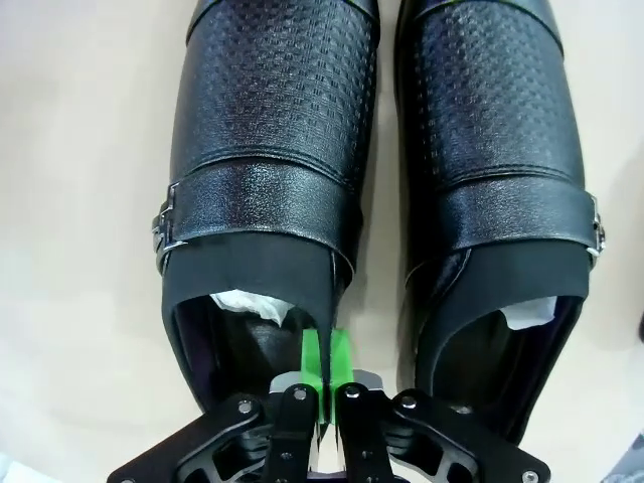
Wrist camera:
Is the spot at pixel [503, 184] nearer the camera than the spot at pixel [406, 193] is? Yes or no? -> Yes.
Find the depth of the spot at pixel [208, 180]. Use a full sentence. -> The z-distance from the camera to the spot at pixel [208, 180] is 109 millimetres.
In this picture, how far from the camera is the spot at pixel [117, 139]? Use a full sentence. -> The range from the camera to the spot at pixel [117, 139] is 179 millimetres.
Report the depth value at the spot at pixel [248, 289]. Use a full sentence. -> The photo places the spot at pixel [248, 289] at a depth of 105 millimetres.
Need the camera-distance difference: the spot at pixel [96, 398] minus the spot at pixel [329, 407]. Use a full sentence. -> The depth of the spot at pixel [96, 398] exceeds that of the spot at pixel [329, 407] by 150 millimetres.
